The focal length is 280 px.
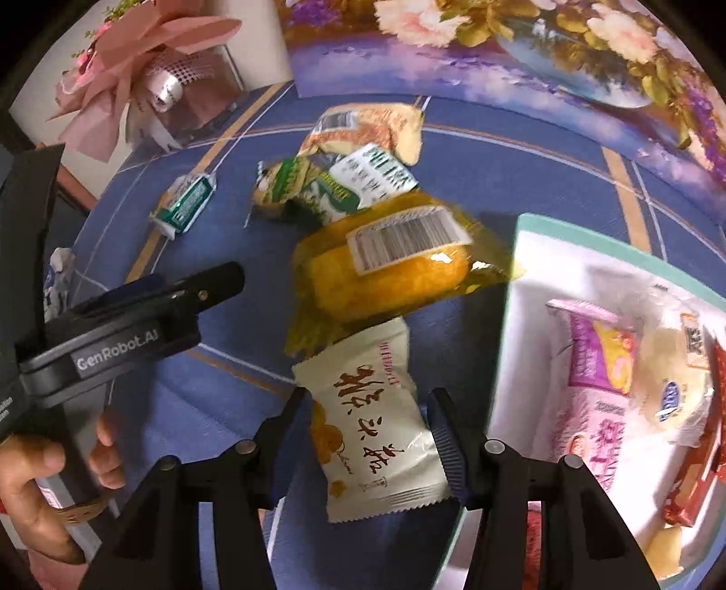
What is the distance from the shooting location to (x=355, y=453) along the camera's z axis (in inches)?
4.05

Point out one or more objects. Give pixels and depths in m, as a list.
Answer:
- yellow cake packet (386, 272): 0.112 m
- white snack packet (377, 431): 0.104 m
- white tray (531, 254): 0.140 m

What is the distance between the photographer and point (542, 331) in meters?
0.127

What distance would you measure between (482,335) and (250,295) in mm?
142

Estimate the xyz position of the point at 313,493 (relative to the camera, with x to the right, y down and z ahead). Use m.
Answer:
(-0.029, 0.093, 0.125)

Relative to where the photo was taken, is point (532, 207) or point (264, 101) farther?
point (264, 101)

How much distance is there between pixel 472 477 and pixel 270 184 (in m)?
0.203

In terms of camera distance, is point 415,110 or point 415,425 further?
point 415,110

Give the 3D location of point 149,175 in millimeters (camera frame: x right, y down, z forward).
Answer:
(-334, -220, 285)

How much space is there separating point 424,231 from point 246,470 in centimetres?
10.9

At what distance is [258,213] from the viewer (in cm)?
19.4

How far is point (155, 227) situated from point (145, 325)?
243 millimetres

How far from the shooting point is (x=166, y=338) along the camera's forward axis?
2.95 inches

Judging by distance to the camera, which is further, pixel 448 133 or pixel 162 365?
pixel 448 133

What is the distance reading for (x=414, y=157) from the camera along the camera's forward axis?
0.163 meters

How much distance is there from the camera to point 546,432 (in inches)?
3.59

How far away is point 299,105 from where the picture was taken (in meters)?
0.250

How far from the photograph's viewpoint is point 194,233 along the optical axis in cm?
20.4
